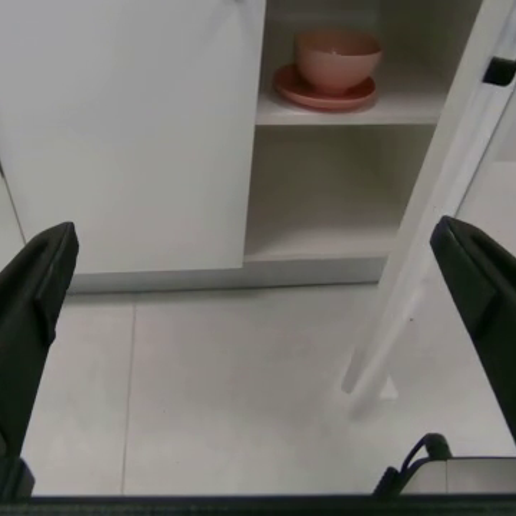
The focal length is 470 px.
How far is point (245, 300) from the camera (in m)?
0.976
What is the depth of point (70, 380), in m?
0.829
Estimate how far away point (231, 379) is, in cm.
84.7
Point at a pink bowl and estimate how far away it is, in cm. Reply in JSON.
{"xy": [343, 59], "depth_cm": 72.0}
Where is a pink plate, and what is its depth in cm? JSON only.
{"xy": [291, 86], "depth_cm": 76.8}
